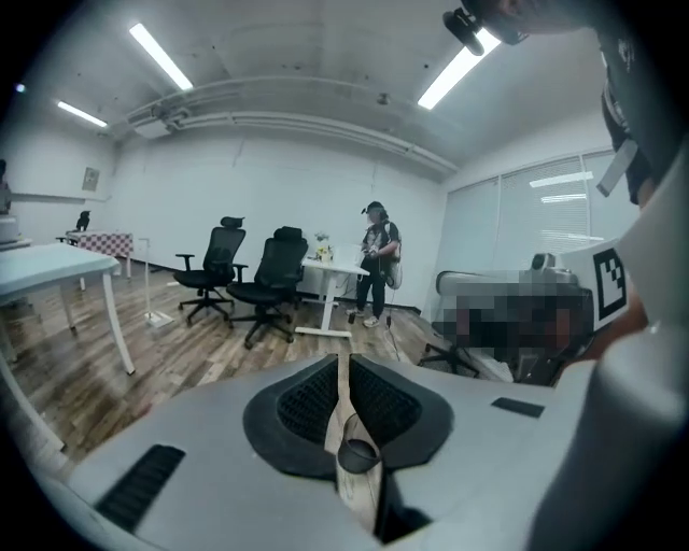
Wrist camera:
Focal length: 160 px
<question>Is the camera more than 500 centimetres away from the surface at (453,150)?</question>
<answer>no</answer>
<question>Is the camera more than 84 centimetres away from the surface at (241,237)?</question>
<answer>yes</answer>
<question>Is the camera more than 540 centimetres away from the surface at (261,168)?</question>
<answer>no</answer>
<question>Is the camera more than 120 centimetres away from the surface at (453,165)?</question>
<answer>yes</answer>
